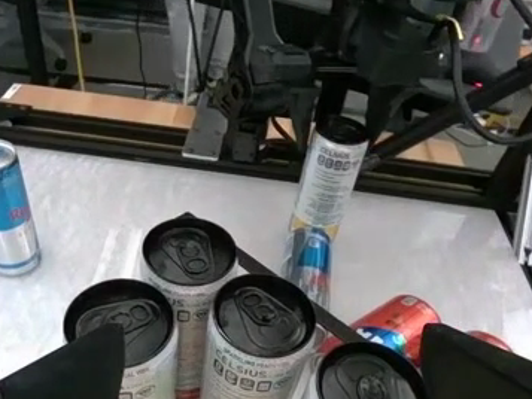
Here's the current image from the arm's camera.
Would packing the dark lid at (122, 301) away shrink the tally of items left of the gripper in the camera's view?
Yes
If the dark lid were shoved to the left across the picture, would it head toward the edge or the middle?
The edge
